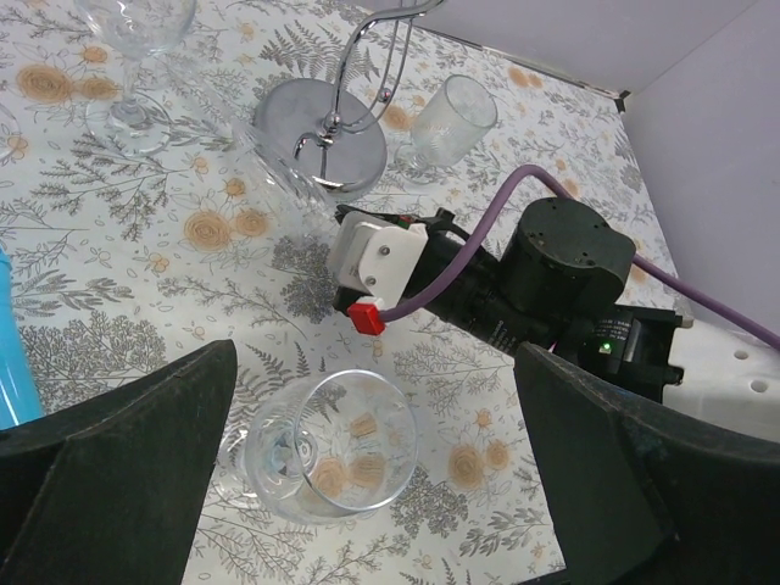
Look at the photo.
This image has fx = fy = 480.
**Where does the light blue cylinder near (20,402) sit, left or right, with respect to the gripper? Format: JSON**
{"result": "left"}

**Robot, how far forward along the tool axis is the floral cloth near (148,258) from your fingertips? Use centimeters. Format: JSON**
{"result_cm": 19.1}

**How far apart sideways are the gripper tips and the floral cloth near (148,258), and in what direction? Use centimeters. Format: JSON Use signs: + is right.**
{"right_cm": -19.1}

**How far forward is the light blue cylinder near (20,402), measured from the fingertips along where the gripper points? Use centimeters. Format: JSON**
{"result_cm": 5.5}

